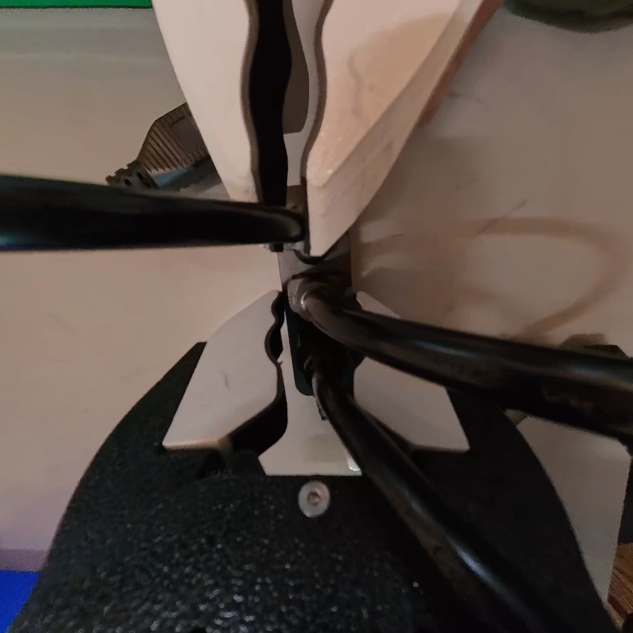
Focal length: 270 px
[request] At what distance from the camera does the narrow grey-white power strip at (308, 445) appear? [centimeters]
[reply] 19.7cm.
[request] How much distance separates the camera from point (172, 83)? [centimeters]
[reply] 15.6cm.
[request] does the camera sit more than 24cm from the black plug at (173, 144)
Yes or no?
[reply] No.
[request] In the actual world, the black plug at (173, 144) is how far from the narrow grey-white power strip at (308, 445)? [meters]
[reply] 0.204m.
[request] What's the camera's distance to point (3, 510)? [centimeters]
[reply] 22.9cm.
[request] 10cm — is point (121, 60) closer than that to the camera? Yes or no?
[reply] No.
